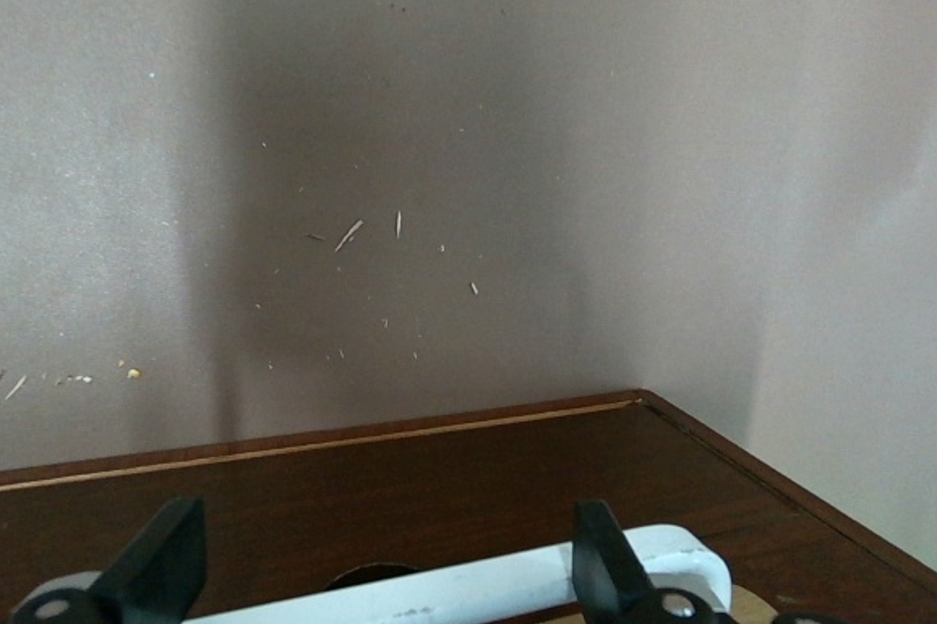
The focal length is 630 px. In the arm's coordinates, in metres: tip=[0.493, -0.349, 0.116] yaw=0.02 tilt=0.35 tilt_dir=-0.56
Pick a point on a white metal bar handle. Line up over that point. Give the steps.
White metal bar handle: pixel (394, 616)
Spot straight below the gripper: (391, 525)
Error right in the picture: about -0.008 m
Error up in the picture: about 0.002 m
Picture right, in the arm's axes = (cos(yaw), sin(yaw)) = (cos(0.02), sin(0.02)) = (1.000, 0.020)
Picture up, in the arm's axes = (-sin(yaw), cos(yaw)) = (-0.020, 1.000)
Move = error right * picture right + error up * picture up = -0.008 * (1.000, 0.020) + 0.002 * (-0.020, 1.000) = (-0.008, 0.002) m
New position = tip + move = (0.493, -0.349) + (-0.008, 0.002) = (0.485, -0.347) m
Distance to move = sqrt((-0.008)^2 + 0.002^2) = 0.008 m
Already lined up (within 0.02 m)? 0.008 < 0.02, so yes
